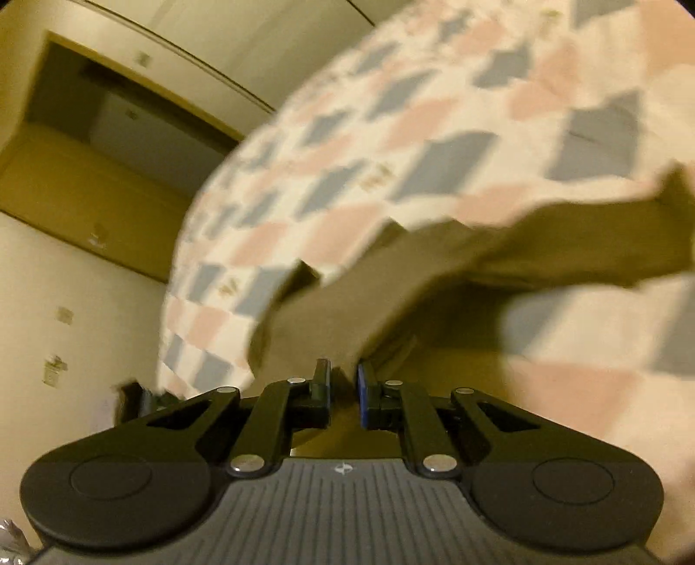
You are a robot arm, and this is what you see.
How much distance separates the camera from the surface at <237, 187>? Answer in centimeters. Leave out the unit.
105.6
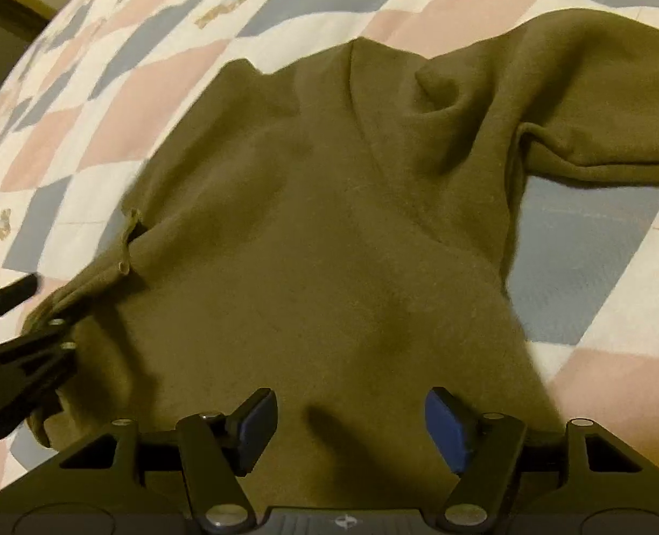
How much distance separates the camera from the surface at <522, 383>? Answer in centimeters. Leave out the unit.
14.1
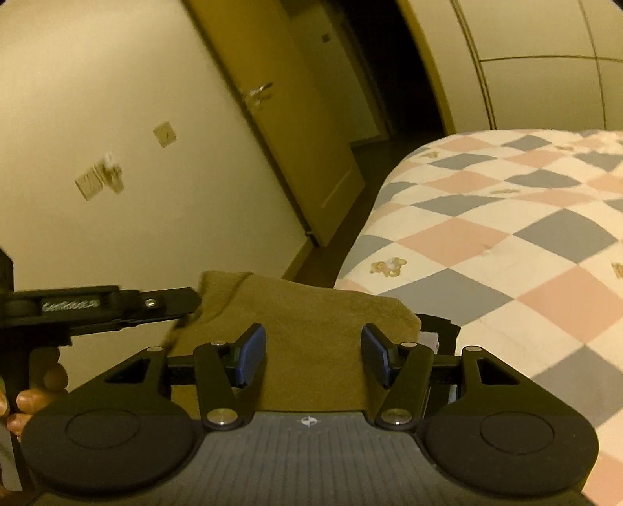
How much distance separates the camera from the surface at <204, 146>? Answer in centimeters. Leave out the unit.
119.0
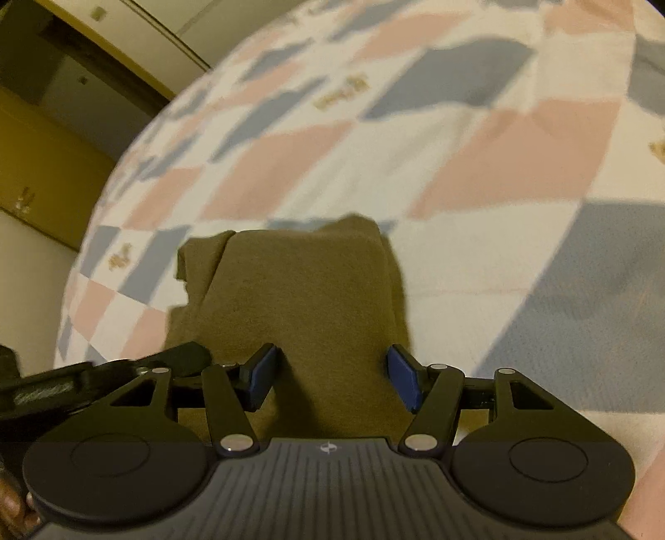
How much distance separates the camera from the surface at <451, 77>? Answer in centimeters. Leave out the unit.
24.0
